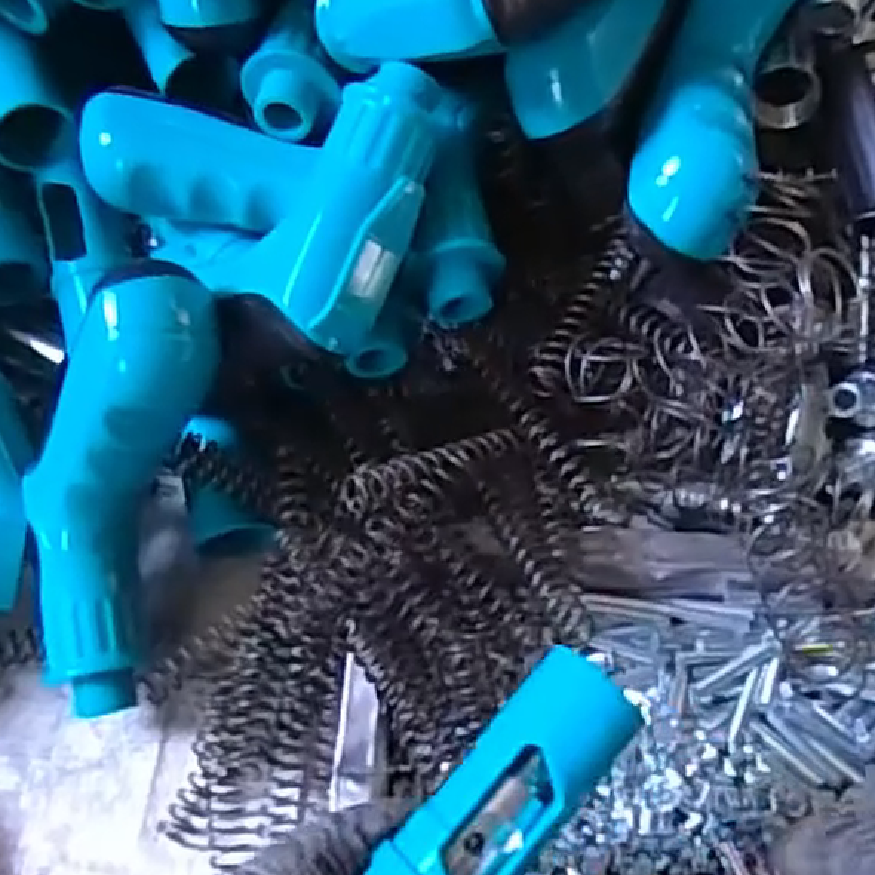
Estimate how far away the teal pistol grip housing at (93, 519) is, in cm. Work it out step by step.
Edge pixels: (185, 272), (75, 712)
Actual span ≈ 13.7 cm
Apparent span = sqrt((185 - 75)^2 + (712 - 272)^2) = 454 px
Focal length ≈ 1060 px
Distance from the camera = focal length * actual span / apparent span = 1060 * 13.7 / 454 = 32.0 cm
